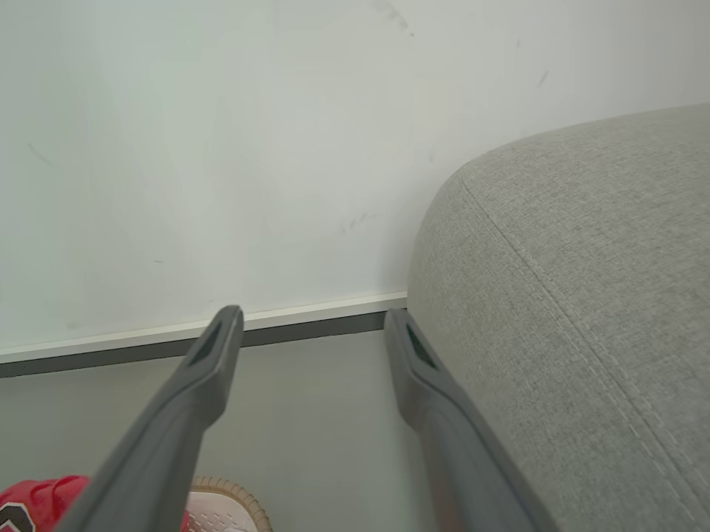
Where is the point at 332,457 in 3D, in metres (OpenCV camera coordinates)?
(-0.030, 0.249, 0.448)

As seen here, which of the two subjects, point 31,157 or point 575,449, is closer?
point 575,449

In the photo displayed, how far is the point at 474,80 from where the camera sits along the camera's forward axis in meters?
0.417

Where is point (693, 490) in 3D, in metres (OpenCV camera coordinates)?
(0.108, 0.071, 0.111)

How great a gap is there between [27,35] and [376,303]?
53.1cm

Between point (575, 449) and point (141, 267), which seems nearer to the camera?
point (575, 449)

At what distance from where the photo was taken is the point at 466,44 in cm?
39.7

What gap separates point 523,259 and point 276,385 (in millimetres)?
440

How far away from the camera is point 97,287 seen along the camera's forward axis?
516 mm

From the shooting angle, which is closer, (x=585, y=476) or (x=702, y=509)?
(x=702, y=509)

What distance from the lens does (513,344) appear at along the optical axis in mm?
192

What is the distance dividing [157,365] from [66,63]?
46.1 centimetres

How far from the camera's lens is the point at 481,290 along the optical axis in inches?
9.03

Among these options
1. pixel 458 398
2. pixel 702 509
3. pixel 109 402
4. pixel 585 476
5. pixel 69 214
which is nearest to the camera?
pixel 458 398

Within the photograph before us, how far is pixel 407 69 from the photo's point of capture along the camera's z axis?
0.403 meters

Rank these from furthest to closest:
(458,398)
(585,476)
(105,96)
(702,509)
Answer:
(105,96)
(585,476)
(702,509)
(458,398)

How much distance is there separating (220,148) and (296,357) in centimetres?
33.9

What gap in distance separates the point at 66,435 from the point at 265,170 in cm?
51.6

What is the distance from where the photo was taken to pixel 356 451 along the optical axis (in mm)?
452

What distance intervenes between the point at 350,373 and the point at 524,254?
39.5cm

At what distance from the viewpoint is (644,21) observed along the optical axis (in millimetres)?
400

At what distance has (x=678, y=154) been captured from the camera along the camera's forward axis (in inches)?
8.77

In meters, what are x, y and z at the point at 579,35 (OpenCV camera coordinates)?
(0.233, -0.241, 0.402)
